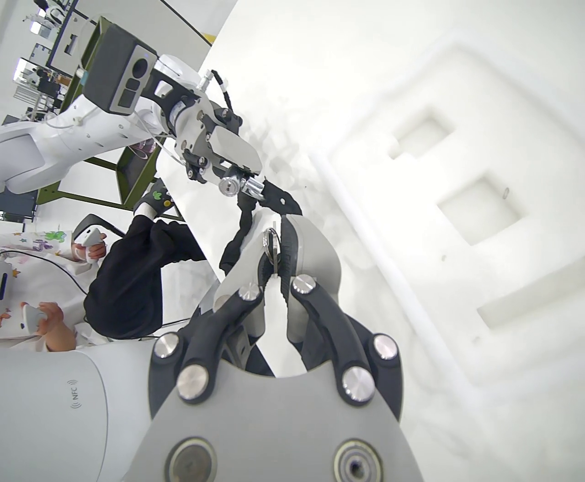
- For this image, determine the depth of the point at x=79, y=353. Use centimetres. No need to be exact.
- Roughly 31 cm.
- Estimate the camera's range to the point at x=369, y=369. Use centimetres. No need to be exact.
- Roughly 6 cm from the viewpoint.
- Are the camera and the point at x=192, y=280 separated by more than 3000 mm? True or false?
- false
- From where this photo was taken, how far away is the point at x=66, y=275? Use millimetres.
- Roughly 663 mm from the viewpoint.
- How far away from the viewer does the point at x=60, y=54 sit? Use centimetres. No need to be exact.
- About 116 cm.
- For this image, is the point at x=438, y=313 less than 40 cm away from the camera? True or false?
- true
